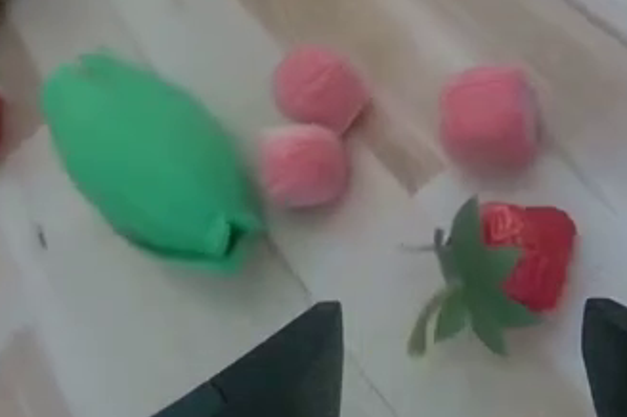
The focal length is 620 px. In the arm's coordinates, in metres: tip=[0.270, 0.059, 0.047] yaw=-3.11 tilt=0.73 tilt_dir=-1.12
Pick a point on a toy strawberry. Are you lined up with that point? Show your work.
Toy strawberry: pixel (509, 259)
Where the gripper would land, going straight down: (529, 351)
Error right in the picture ≈ 0.002 m
Error up in the picture ≈ 0.019 m
Picture right, in the arm's axes = (cos(yaw), sin(yaw)) = (cos(-3.11), sin(-3.11)) = (-1.000, -0.032)
Picture up, in the arm's axes = (-sin(yaw), cos(yaw)) = (0.032, -1.000)
Move = error right × picture right + error up × picture up = 0.002 × (-1.000, -0.032) + 0.019 × (0.032, -1.000) = (-0.001, -0.019) m
Goal = tip + move = (0.270, 0.059) + (-0.001, -0.019) = (0.269, 0.040) m
Length of the move = √((-0.001)² + (-0.019)²) = 0.019 m
Lined up (within 0.02 m)? 0.019 < 0.02, so yes
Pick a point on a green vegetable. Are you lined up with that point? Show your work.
Green vegetable: pixel (146, 155)
Where the gripper would land, going straight down: (529, 351)
Error right in the picture ≈ -0.103 m
Error up in the picture ≈ 0.057 m
Picture right, in the arm's axes = (cos(yaw), sin(yaw)) = (cos(-3.11), sin(-3.11)) = (-1.000, -0.032)
Picture up, in the arm's axes = (-sin(yaw), cos(yaw)) = (0.032, -1.000)
Move = error right × picture right + error up × picture up = -0.103 × (-1.000, -0.032) + 0.057 × (0.032, -1.000) = (0.105, -0.054) m
Goal = tip + move = (0.270, 0.059) + (0.105, -0.054) = (0.375, 0.005) m
Length of the move = √(0.105² + (-0.054)²) = 0.118 m
Lined up (within 0.02 m)? 0.118 ≥ 0.02, so no
